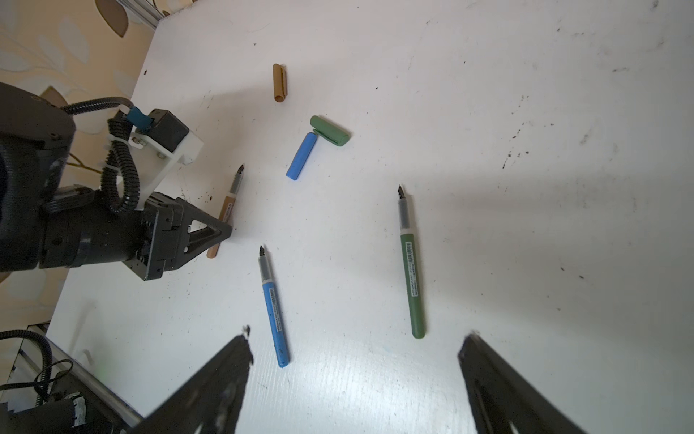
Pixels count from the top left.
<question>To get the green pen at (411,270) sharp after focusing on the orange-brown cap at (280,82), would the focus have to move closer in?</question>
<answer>yes</answer>
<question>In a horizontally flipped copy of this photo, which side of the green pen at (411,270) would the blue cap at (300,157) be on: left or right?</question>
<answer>right</answer>
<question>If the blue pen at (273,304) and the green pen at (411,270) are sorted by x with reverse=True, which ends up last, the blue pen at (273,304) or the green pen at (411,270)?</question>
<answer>the blue pen</answer>
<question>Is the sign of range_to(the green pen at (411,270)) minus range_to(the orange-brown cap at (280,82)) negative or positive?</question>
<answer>negative</answer>
